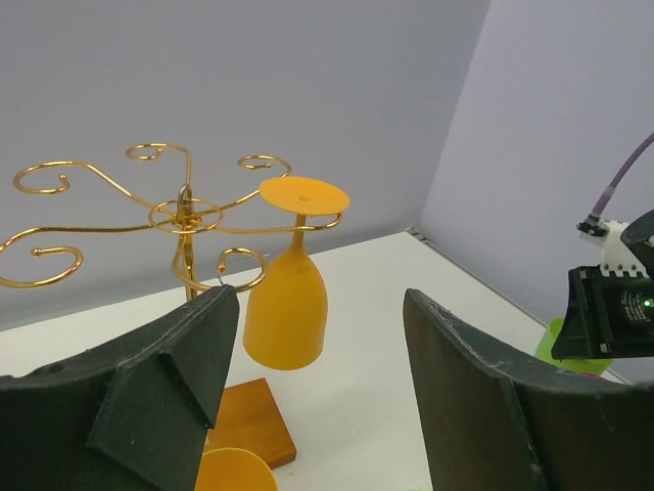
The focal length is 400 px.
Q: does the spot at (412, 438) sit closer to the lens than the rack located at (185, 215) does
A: no
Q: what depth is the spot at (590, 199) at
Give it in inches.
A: The spot at (590, 199) has a depth from the camera of 30 inches.
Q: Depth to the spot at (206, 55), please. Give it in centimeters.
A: Seen from the camera, the spot at (206, 55) lies at a depth of 58 centimeters.
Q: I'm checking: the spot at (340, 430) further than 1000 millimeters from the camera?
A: no
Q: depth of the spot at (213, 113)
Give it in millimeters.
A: The distance from the camera to the spot at (213, 113) is 634 millimeters.
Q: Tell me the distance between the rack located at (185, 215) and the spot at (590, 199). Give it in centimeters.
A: In the real scene, the rack located at (185, 215) and the spot at (590, 199) are separated by 76 centimeters, point to point.
